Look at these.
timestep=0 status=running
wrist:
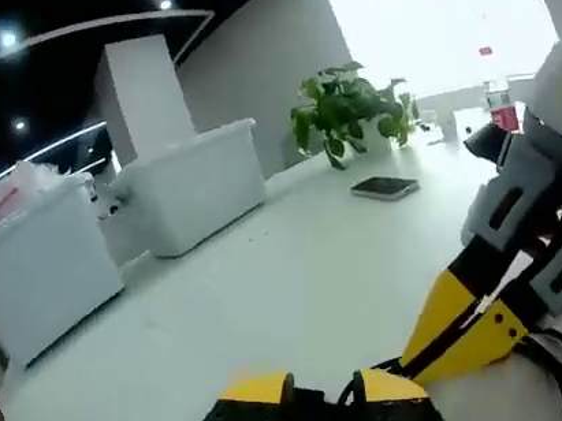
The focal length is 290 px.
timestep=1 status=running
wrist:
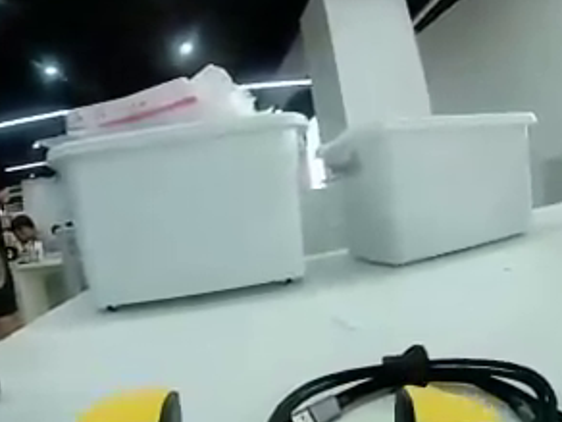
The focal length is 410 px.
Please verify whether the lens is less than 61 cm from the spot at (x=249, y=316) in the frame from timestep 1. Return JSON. {"answer": true}
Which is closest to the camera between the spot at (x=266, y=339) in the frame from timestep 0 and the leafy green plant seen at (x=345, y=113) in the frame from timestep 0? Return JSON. {"answer": "spot at (x=266, y=339) in the frame from timestep 0"}
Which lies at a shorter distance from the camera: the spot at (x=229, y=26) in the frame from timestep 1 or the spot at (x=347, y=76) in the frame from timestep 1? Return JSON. {"answer": "spot at (x=347, y=76) in the frame from timestep 1"}
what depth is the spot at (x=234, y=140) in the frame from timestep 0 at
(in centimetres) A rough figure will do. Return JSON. {"answer_cm": 74}
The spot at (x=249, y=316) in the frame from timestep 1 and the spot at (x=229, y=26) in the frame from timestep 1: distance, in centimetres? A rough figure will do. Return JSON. {"answer_cm": 391}
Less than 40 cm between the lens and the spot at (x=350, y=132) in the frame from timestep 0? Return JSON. {"answer": false}
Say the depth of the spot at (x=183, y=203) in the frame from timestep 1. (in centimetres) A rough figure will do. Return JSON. {"answer_cm": 61}
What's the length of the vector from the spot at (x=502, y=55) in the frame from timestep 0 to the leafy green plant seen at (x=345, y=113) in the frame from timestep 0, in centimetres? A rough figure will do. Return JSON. {"answer_cm": 190}
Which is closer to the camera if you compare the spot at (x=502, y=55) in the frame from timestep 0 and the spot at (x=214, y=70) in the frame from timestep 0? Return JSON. {"answer": "spot at (x=502, y=55) in the frame from timestep 0"}
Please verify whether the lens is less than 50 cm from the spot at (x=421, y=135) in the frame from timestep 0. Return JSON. {"answer": false}
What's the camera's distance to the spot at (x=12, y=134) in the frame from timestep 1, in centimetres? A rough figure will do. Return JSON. {"answer_cm": 446}
